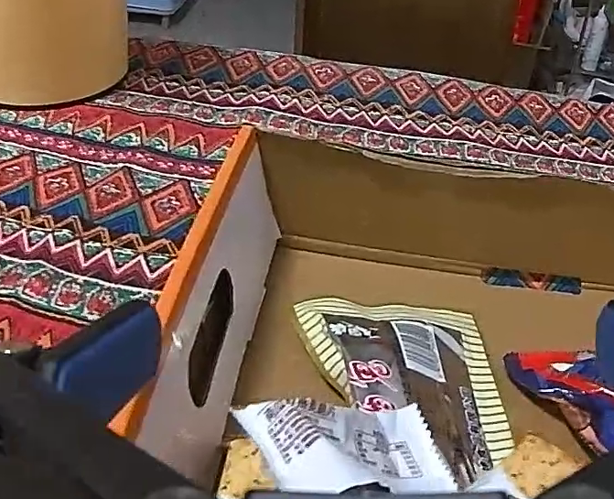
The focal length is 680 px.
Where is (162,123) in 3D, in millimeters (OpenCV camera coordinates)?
(-103, -87, 471)

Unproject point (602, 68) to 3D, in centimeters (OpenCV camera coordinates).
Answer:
(91.3, -54.5, 192.2)

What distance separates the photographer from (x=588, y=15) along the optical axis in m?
1.797

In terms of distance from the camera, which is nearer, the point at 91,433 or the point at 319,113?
the point at 91,433

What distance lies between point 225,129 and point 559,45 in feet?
5.667

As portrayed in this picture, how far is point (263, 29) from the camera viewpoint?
2.678 m

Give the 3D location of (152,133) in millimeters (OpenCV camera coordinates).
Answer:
(-107, -77, 458)

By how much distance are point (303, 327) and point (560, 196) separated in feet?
0.481

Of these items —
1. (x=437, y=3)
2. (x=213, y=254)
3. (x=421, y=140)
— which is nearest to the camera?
(x=213, y=254)

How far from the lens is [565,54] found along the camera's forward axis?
192.0 cm

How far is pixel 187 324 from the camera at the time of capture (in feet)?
0.788

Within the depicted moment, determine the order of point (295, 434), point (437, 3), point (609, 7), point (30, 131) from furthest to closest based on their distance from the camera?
point (609, 7) → point (437, 3) → point (30, 131) → point (295, 434)

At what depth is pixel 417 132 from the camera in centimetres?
50.1

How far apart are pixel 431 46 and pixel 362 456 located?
985 millimetres

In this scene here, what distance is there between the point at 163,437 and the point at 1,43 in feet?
1.150

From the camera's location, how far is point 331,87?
539 millimetres

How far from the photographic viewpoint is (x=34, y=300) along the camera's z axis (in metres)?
0.320

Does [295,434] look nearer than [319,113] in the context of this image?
Yes

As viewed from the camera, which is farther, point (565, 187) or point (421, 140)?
point (421, 140)

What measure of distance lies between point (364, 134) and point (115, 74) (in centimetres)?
19.8

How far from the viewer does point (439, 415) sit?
27.4 centimetres

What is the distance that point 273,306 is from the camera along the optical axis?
1.104 feet

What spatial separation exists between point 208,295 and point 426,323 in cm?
11.0
